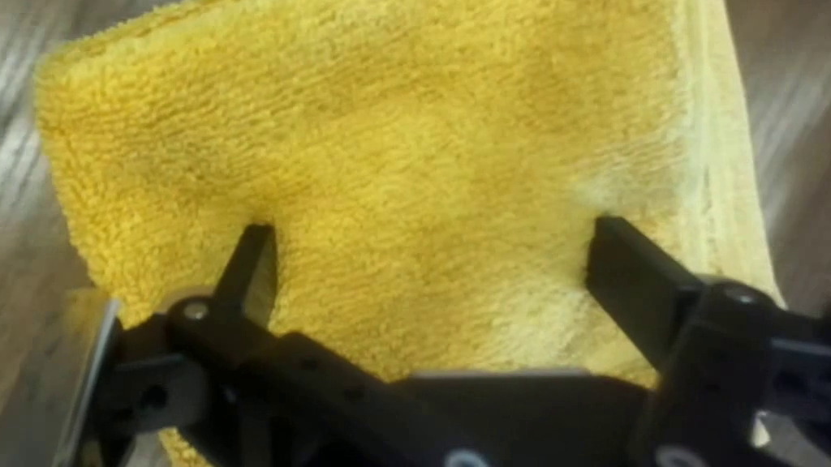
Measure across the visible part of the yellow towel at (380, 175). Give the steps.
Real span ≈ 18.0 cm
Opposite edges: (73, 244), (744, 95)
Apparent span = √((744 - 73)² + (244 - 95)²) = 687 px
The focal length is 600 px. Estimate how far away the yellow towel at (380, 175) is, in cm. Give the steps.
Depth = focal length · real span / apparent span = 600 · 18.0 / 687 = 15.7 cm
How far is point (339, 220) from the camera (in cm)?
15.5
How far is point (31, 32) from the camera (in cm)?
14.9
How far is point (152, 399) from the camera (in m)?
0.105
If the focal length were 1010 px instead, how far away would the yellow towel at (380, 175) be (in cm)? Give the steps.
Depth = focal length · real span / apparent span = 1010 · 18.0 / 687 = 26.5 cm
